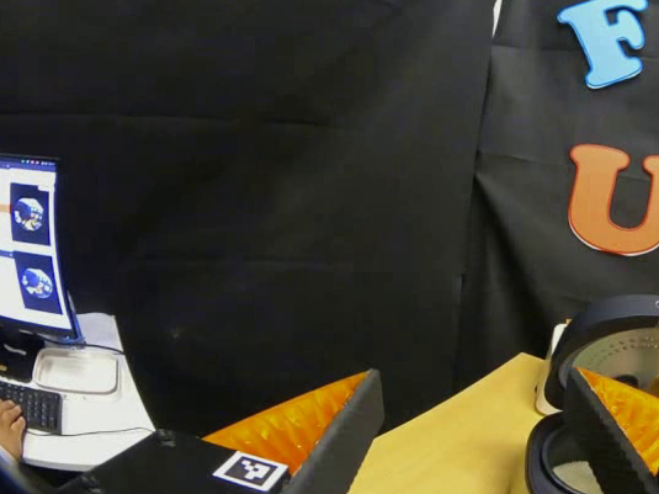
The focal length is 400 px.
* **the tabletop at (444, 487) range from camera (centimetres):** 44.5
* **the spot at pixel (553, 223) range from camera (centimetres):** 86.6
* **the spot at pixel (538, 249) range from camera (centimetres):** 89.2
* **the spot at pixel (468, 80) range from camera (centimetres):** 89.8
* **the spot at pixel (189, 200) range from camera (centimetres):** 72.3
* **the spot at pixel (314, 442) range from camera (centimetres):** 10.3
* **distance from camera to the spot at pixel (435, 355) (centimetres):** 106.9
